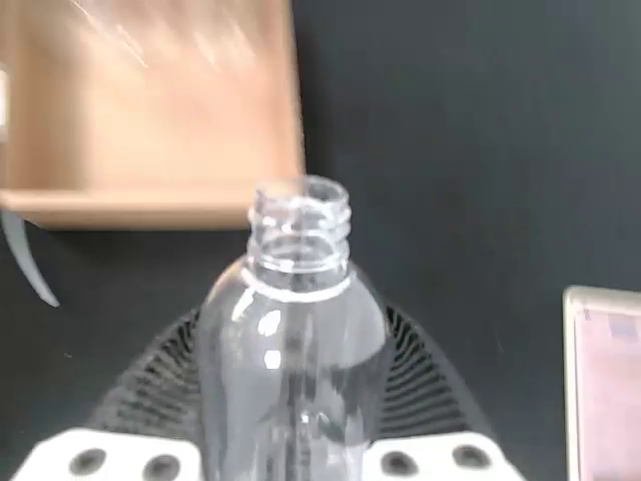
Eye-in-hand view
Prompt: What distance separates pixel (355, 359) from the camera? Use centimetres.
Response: ~10 cm.

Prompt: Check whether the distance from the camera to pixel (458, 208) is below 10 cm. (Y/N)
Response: N.

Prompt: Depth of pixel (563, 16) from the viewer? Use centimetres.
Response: ~38 cm.

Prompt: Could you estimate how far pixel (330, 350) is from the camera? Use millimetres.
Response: ~97 mm.

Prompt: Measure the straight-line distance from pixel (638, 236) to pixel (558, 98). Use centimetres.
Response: ~13 cm.

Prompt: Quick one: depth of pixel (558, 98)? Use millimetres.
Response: ~364 mm.

